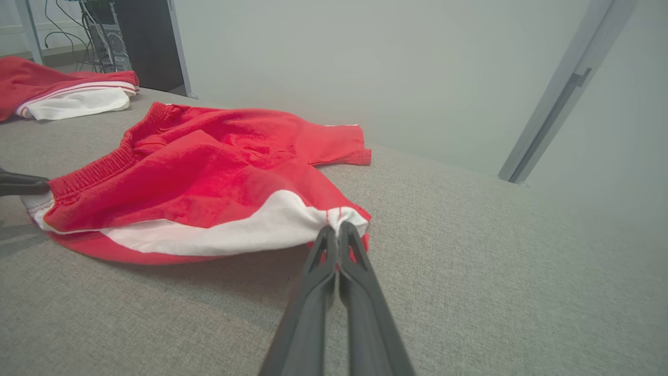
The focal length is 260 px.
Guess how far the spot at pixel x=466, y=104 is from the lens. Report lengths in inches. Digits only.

22.6

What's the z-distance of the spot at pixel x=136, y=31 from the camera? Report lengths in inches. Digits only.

49.4

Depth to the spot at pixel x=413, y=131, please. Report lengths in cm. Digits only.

64.9

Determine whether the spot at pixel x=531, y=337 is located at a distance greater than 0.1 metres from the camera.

yes

